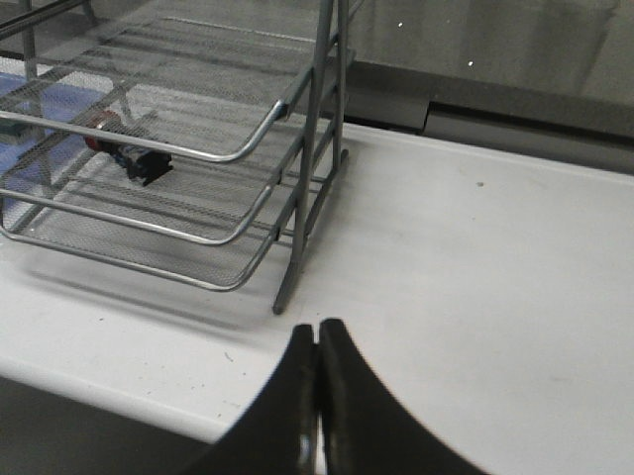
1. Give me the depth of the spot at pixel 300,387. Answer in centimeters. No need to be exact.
Approx. 8 cm.
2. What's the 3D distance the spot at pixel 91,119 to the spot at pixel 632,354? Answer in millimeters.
Approx. 491 mm.
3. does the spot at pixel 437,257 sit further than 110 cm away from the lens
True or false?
False.
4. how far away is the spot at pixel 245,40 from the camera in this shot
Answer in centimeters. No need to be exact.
Approx. 54 cm.
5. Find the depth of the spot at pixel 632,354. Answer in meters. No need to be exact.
Approx. 0.43 m.
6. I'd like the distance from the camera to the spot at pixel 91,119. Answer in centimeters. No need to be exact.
Approx. 38 cm.
